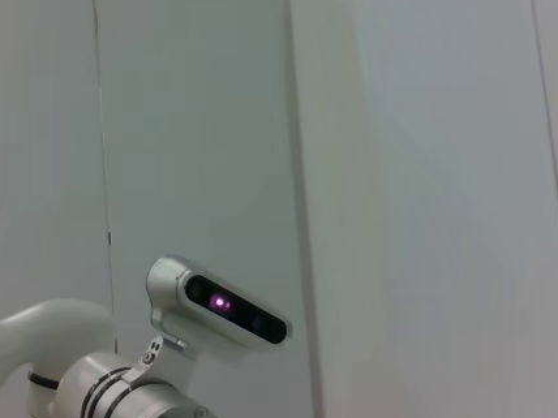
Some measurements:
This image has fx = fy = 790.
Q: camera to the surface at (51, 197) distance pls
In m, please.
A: 1.34
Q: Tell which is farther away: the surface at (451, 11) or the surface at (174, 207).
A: surface at (174, 207)
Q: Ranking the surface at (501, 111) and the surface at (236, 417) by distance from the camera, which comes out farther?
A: surface at (236, 417)
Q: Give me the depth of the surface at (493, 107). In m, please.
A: 0.80
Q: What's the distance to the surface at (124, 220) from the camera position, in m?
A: 1.36
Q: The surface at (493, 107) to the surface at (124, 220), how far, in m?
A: 0.75
